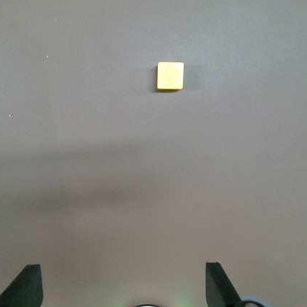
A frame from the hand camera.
Distance from the claw tips to the block at x=171, y=75 is estimated at 17.7 in.
